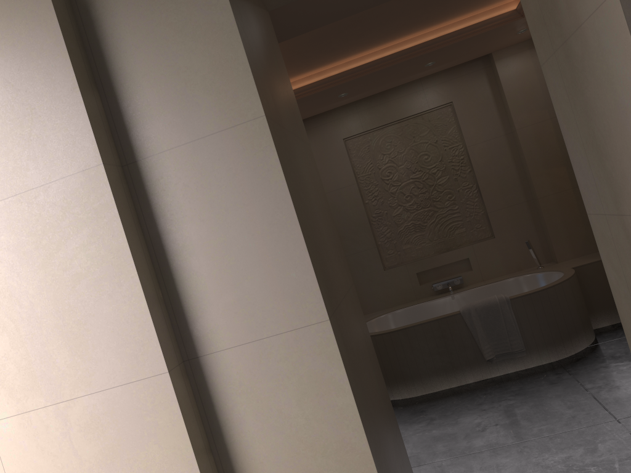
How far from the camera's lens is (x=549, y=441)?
2.90 m

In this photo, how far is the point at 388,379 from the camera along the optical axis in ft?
14.0

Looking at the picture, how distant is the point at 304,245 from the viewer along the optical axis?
5.30ft

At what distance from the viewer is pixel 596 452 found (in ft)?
8.71

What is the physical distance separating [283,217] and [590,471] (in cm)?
198

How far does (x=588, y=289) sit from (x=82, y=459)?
407cm

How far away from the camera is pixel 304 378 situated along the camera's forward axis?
1635 mm

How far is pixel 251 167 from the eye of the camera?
1.63 m

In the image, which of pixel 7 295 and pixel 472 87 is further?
pixel 472 87

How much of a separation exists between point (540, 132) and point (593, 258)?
1188 millimetres

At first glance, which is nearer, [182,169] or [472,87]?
[182,169]

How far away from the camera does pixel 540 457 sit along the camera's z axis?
277cm

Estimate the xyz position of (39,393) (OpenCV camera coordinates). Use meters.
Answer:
(-0.83, 0.48, 1.65)

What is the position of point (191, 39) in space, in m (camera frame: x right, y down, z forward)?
(-0.37, -0.59, 1.64)

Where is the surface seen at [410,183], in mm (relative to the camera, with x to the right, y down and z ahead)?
(898, -506, 5188)

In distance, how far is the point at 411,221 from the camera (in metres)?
5.21

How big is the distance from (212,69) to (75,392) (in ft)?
3.44

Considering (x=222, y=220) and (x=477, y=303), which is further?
(x=477, y=303)

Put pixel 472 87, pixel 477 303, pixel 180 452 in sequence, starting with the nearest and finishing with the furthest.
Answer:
pixel 180 452
pixel 477 303
pixel 472 87

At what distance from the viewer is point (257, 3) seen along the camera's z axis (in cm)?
215

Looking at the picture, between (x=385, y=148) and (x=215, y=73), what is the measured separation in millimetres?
3720

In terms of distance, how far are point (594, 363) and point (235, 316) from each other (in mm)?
3081

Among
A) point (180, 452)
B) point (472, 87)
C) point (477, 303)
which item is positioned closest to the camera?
point (180, 452)
